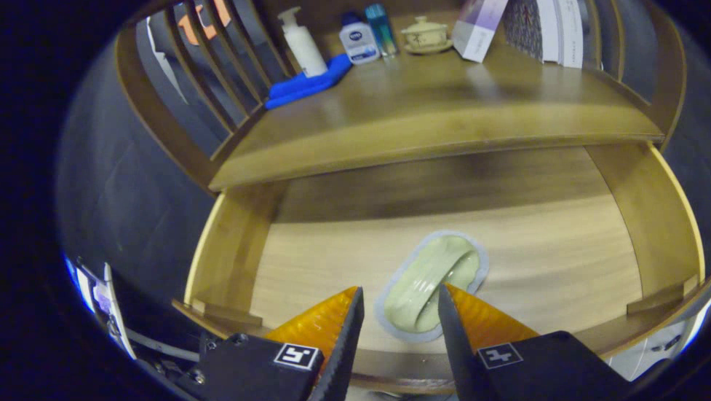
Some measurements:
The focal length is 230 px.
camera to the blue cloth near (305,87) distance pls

Its depth is about 0.339m.

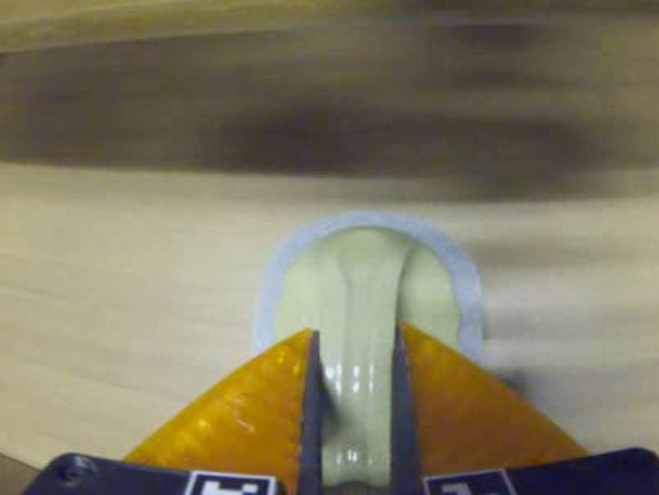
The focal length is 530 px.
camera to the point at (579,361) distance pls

Its depth is about 0.184m.

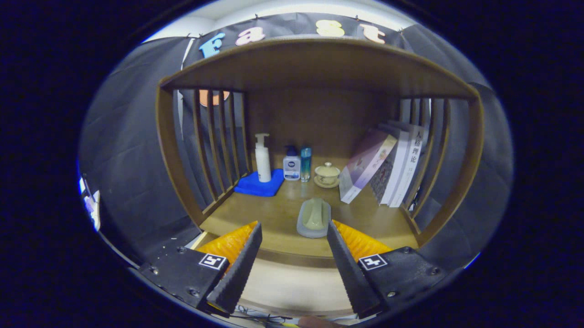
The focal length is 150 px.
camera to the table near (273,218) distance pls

Its depth is about 0.339m.

